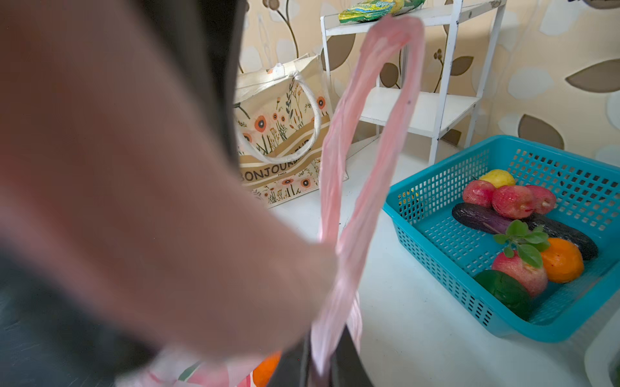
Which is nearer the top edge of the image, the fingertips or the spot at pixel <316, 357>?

The fingertips.

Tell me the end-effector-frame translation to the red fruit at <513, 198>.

34.4 centimeters right, 9.7 centimeters down, 26.5 centimeters forward.

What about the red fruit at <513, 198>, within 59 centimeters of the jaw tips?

Yes.

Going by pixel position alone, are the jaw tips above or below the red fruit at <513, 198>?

Below.

